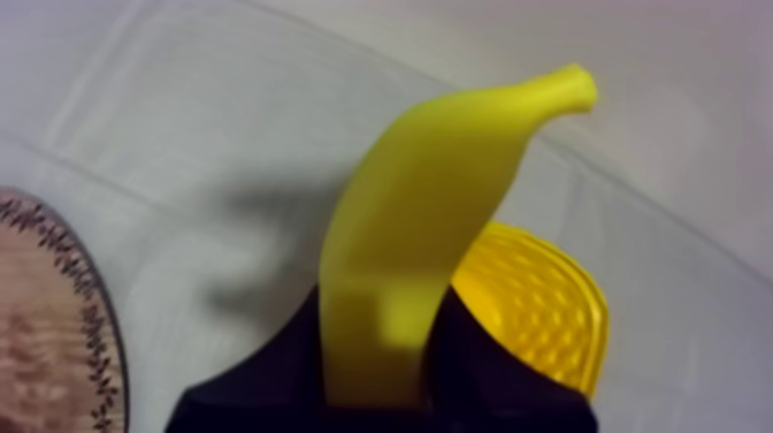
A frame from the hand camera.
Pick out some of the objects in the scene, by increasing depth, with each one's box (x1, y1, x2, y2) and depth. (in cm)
- brown patterned plate: [0, 189, 128, 433]; 25.9 cm
- yellow plastic basket: [452, 222, 609, 397]; 32.6 cm

